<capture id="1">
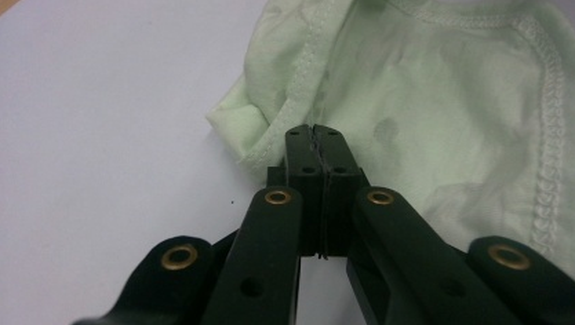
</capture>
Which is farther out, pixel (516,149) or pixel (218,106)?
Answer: Pixel (218,106)
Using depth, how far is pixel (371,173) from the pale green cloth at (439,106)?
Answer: About 0.040 metres
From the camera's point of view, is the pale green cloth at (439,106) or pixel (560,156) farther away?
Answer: The pale green cloth at (439,106)
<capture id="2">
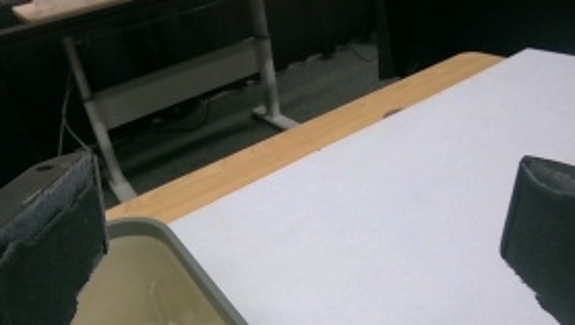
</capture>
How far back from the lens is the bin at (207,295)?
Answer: About 0.217 metres
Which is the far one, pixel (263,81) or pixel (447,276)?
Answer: Pixel (263,81)
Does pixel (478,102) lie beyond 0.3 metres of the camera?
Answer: Yes
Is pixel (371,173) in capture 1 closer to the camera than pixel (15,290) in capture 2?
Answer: No
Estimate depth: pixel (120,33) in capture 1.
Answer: About 0.188 metres
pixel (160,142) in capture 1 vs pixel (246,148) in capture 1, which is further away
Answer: Pixel (160,142) in capture 1
